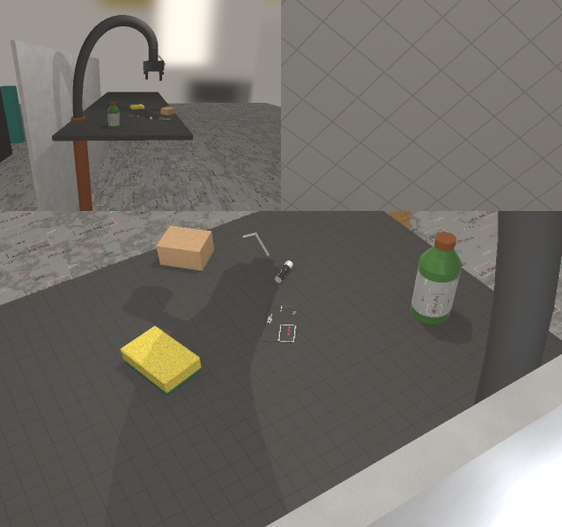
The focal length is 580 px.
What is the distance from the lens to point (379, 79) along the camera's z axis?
0.40 metres

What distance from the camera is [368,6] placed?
0.37m

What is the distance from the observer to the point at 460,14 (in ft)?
1.23

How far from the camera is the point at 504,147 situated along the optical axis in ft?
1.42

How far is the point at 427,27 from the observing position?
37.8 cm

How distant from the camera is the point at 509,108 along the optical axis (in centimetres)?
41.5

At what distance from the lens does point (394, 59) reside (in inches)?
15.28
